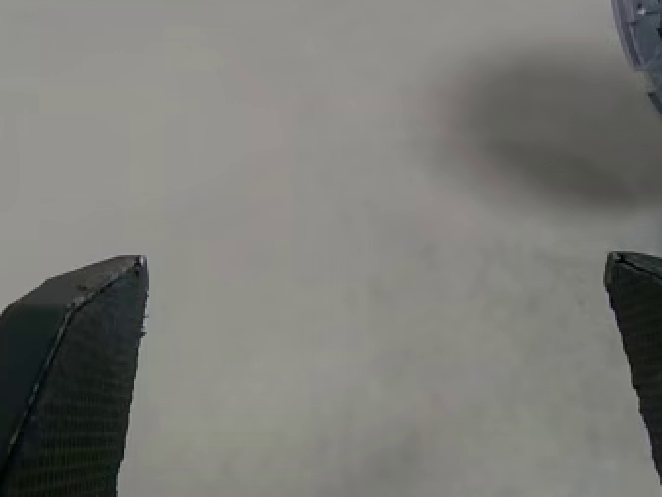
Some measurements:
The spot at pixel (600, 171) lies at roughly 10.4 in from the camera.
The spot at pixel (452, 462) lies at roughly 7.8 in from the camera.
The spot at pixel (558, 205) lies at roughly 10.1 in from the camera.
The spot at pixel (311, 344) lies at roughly 8.7 in from the camera.
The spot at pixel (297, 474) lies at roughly 7.6 in from the camera.
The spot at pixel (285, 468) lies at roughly 7.7 in from the camera.
